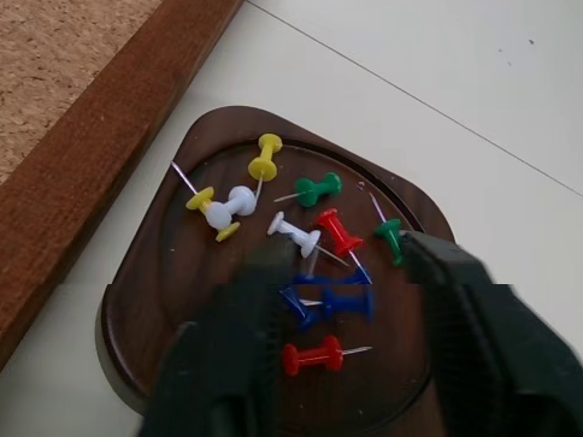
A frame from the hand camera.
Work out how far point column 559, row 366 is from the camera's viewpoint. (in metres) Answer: It's about 0.06 metres away.
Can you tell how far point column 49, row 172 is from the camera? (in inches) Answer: Its depth is about 4 inches.
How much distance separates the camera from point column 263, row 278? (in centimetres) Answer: I'd say 8 centimetres.
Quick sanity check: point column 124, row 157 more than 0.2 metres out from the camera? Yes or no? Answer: no
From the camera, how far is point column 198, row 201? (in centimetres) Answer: 12 centimetres.
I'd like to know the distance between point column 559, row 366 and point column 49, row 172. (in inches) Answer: I get 4 inches.
